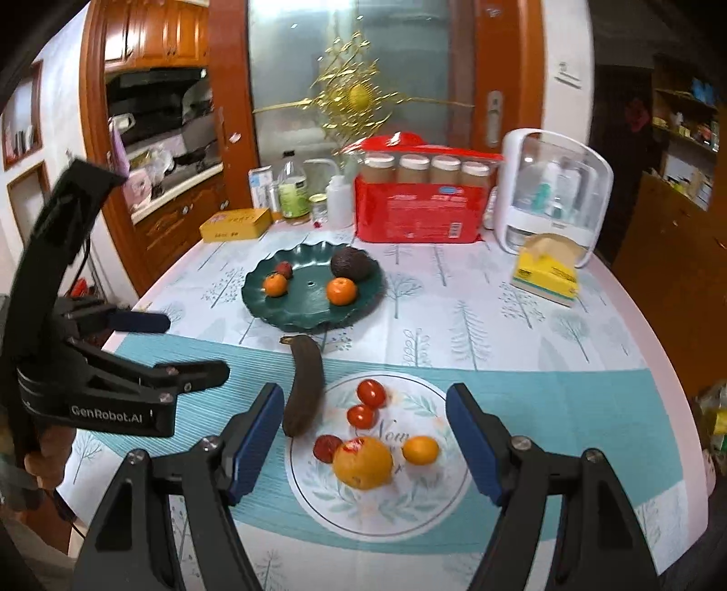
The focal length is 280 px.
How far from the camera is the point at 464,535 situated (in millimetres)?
190

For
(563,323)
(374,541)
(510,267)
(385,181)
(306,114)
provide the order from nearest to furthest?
(374,541)
(563,323)
(385,181)
(510,267)
(306,114)

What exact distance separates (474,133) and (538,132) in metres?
0.20

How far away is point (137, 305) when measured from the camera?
461 millimetres

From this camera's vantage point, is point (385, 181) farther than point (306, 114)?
No

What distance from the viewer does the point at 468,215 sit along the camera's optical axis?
1.781 feet

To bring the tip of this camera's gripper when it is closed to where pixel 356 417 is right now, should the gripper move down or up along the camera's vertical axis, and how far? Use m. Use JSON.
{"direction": "down", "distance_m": 0.074}

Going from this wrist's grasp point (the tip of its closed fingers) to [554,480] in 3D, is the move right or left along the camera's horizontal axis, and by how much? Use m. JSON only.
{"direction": "right", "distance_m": 0.057}

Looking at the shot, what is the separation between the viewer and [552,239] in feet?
1.35

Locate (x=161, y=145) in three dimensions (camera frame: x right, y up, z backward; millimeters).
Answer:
(-1279, 1051, -1151)

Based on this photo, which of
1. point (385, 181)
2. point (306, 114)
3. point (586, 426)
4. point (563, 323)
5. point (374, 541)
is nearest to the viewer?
point (374, 541)

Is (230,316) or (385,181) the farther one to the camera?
(385,181)

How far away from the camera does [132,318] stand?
6.19 inches

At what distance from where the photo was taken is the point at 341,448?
0.23 metres

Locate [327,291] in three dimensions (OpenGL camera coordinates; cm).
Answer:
(-5.8, 3.3, -42.8)

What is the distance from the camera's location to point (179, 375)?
0.403 feet

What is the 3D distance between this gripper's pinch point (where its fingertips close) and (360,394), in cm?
17.7

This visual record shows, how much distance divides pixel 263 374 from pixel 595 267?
80.2 cm

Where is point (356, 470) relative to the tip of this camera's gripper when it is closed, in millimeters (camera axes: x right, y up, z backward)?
(-8, -99, -81)

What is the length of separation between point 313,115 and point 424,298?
580mm

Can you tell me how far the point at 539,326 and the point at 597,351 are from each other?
0.403 feet

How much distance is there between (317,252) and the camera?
54.0 cm

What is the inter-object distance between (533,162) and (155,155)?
1.84 meters

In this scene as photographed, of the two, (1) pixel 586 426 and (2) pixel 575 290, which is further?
(2) pixel 575 290

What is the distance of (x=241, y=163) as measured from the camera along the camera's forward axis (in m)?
0.68

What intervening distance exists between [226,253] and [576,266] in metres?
0.85

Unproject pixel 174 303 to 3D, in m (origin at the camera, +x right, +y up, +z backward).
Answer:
(-0.381, 0.019, -0.463)
